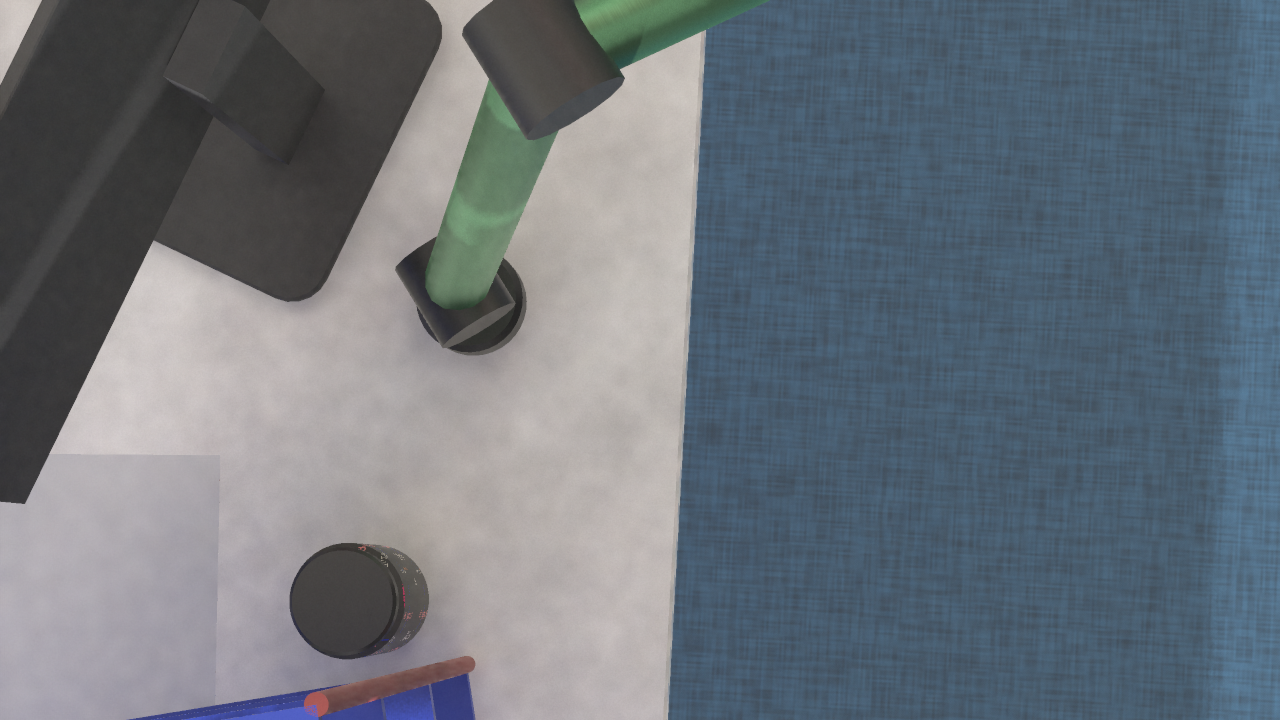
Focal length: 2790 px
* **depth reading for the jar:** 1.68 meters.
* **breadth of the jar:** 0.07 meters.
